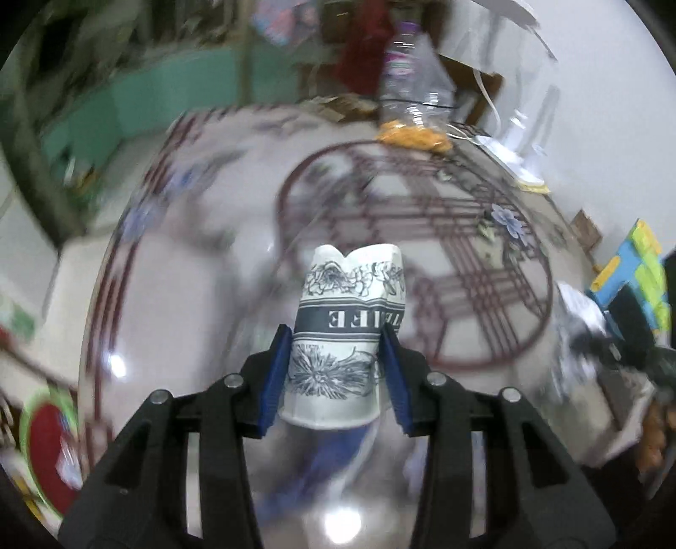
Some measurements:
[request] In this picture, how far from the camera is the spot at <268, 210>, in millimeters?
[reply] 296 mm
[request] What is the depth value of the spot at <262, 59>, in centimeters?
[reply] 75.8 cm
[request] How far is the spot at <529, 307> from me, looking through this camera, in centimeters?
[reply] 26.5 cm
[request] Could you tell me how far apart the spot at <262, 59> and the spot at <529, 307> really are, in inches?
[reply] 44.6 in
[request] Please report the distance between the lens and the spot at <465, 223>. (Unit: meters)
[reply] 0.334 m
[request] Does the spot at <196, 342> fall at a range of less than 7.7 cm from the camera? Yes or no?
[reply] No
